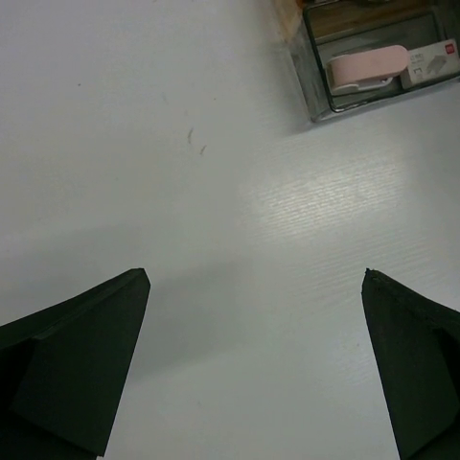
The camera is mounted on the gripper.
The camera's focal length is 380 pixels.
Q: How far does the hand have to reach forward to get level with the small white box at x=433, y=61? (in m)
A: 0.253
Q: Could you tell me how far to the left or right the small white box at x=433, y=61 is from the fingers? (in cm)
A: 16.0 to the right
